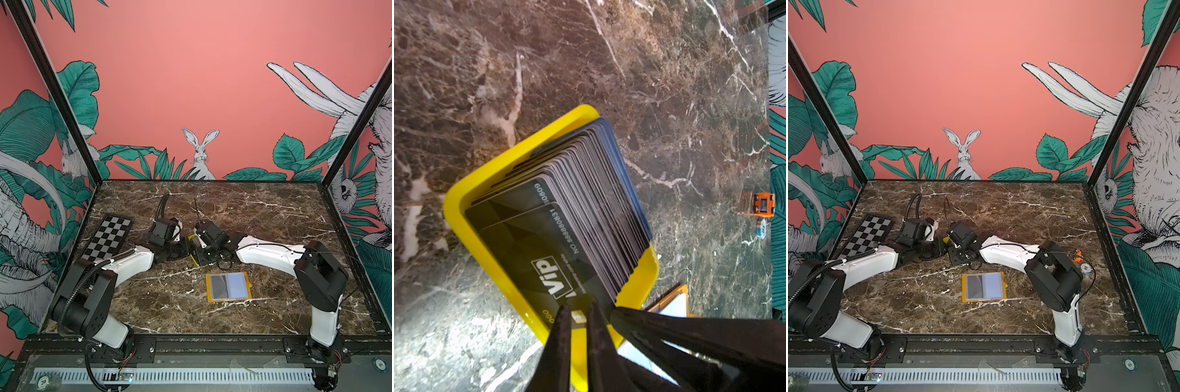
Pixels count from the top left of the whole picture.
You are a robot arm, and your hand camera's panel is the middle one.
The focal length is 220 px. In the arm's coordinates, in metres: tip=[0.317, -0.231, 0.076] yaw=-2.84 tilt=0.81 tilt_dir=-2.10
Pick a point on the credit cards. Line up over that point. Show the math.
Credit cards: at (576, 203)
Going straight down, the gripper lands at: (533, 288)
Gap right in the image: about 0.011 m
Gap up in the image: about 0.045 m
Image right, in the arm's axes = (cos(yaw), sin(yaw)) = (cos(-2.84), sin(-2.84)) = (-0.955, -0.297)
Image up, in the arm's axes = (-sin(yaw), cos(yaw)) = (0.297, -0.955)
Move = gap right * image right + gap up * image up = 0.011 * (-0.955, -0.297) + 0.045 * (0.297, -0.955) = (0.003, -0.046) m
Goal = tip + move = (0.317, -0.231) + (0.003, -0.046) = (0.320, -0.277) m
Length of the move = sqrt(0.003^2 + (-0.046)^2) = 0.046 m
Lined up before moving (within 0.02 m)? 0.046 >= 0.02, so no
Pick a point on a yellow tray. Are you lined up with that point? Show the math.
Yellow tray: at (460, 210)
Going straight down, the gripper lands at: (533, 288)
Gap right in the image: about -0.040 m
Gap up in the image: about 0.042 m
Image right, in the arm's axes = (cos(yaw), sin(yaw)) = (cos(-2.84), sin(-2.84)) = (-0.955, -0.297)
Image up, in the arm's axes = (-sin(yaw), cos(yaw)) = (0.297, -0.955)
Move = gap right * image right + gap up * image up = -0.040 * (-0.955, -0.297) + 0.042 * (0.297, -0.955) = (0.051, -0.028) m
Goal = tip + move = (0.317, -0.231) + (0.051, -0.028) = (0.368, -0.259) m
Length of the move = sqrt(0.051^2 + (-0.028)^2) = 0.058 m
Lined up (within 0.02 m)? 0.058 >= 0.02, so no
